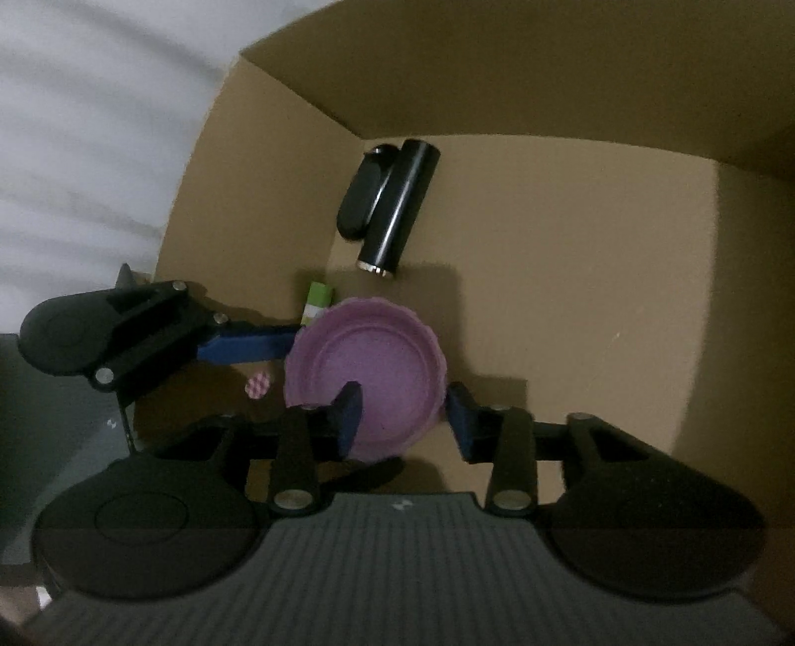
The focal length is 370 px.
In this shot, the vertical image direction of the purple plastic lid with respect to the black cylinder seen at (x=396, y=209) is down.
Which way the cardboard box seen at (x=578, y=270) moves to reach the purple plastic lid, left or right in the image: left.
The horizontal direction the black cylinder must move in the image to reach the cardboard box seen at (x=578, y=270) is right.
